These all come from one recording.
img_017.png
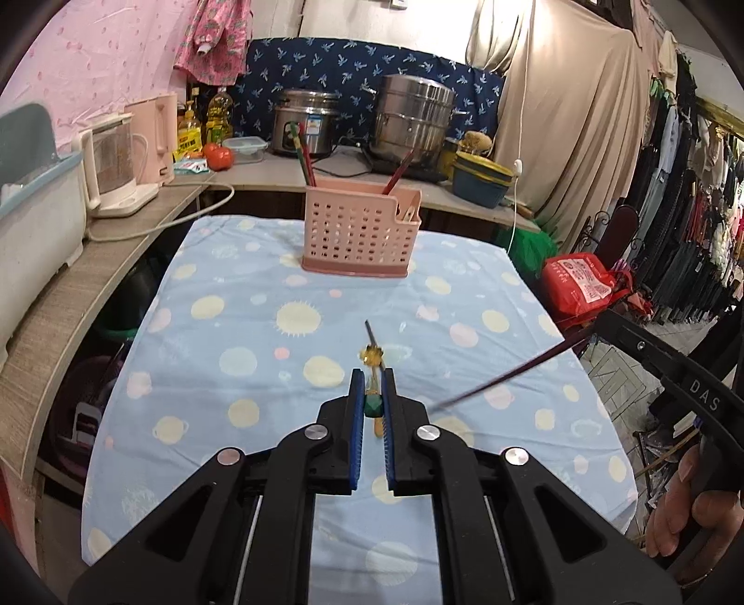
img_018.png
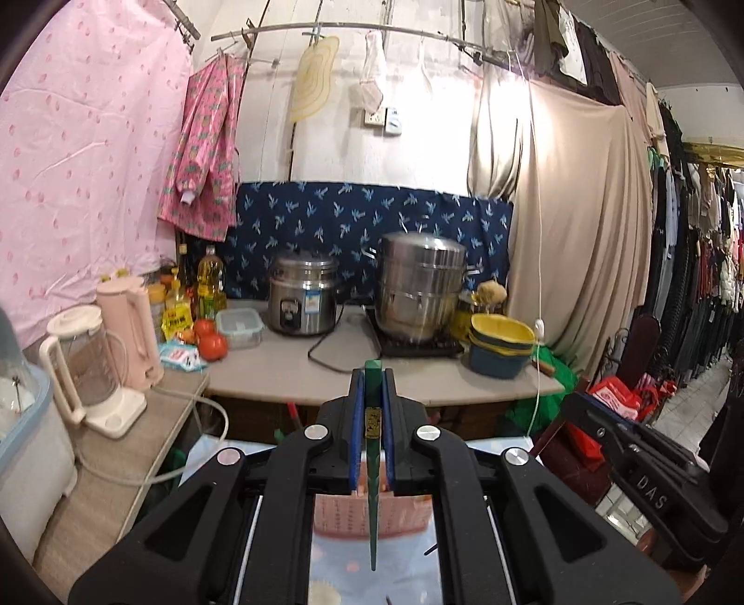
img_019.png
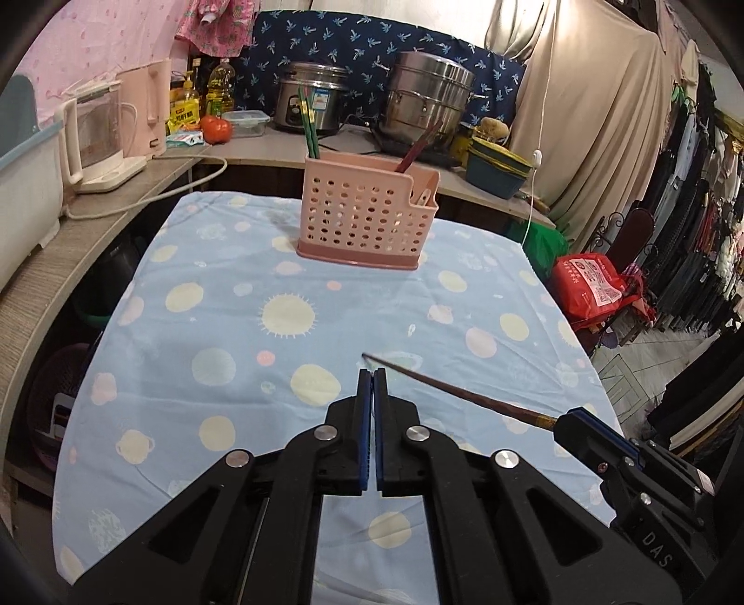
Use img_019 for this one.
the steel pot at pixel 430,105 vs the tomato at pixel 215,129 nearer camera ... the tomato
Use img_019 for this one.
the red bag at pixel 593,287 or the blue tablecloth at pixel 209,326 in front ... the blue tablecloth
